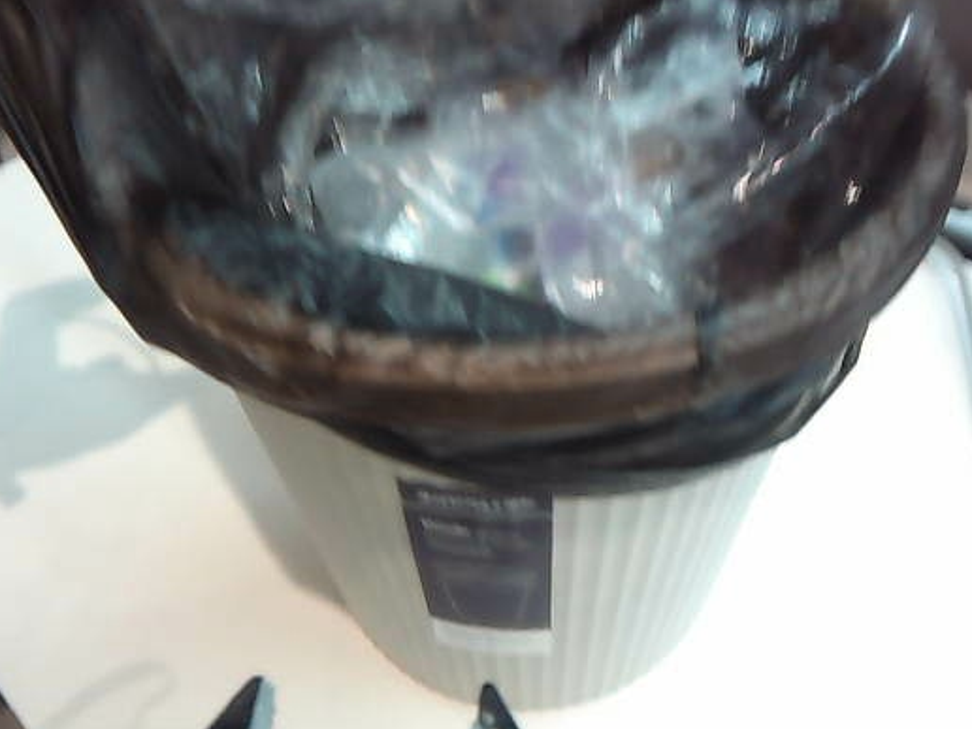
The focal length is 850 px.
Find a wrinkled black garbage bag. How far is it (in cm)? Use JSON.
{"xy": [485, 370], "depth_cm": 17.1}
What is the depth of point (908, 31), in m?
0.236
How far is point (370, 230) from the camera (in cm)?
24.6
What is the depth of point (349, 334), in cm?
18.1
